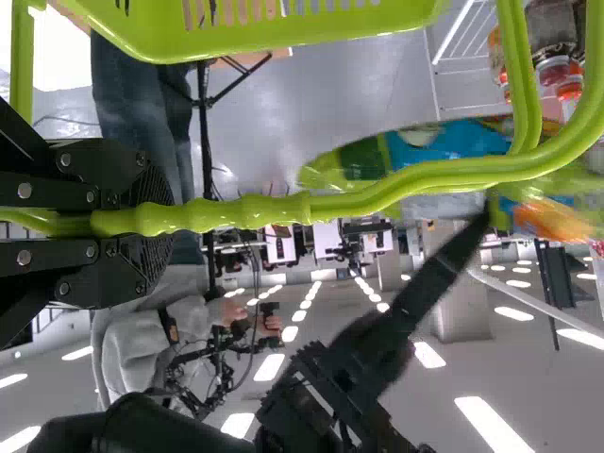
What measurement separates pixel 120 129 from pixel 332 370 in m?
0.977

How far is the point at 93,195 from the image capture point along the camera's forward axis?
0.458ft

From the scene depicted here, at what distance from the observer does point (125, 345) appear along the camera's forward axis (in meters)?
1.077

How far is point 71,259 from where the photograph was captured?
128 millimetres

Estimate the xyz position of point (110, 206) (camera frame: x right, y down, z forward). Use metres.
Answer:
(-0.076, -0.007, 0.147)

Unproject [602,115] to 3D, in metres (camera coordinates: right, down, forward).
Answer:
(0.125, -0.044, 0.152)

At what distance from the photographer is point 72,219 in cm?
13.8

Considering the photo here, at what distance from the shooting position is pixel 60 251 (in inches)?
4.90

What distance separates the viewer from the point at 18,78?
0.732 feet

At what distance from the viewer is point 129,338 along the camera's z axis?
42.65 inches

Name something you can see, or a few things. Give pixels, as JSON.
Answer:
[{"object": "green basket", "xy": [283, 47]}]

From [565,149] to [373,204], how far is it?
8.8 centimetres

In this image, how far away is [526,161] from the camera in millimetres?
164

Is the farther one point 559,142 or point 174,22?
point 174,22

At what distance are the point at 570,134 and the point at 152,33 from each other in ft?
1.144

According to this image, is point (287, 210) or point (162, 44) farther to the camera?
point (162, 44)

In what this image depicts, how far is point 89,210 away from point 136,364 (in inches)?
43.87
